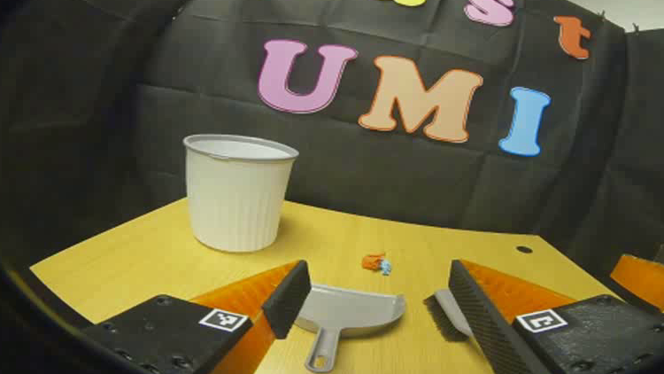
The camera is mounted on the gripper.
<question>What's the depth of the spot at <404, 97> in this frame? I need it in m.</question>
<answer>0.682 meters.</answer>
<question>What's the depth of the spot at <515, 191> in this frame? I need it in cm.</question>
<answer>68.3 centimeters.</answer>
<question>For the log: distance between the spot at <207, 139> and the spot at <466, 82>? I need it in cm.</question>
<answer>65.7 centimeters.</answer>
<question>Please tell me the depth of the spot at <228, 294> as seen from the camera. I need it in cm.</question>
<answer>10.6 centimeters.</answer>
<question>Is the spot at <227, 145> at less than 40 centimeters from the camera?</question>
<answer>No.</answer>
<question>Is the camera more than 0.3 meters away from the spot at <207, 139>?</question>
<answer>Yes.</answer>
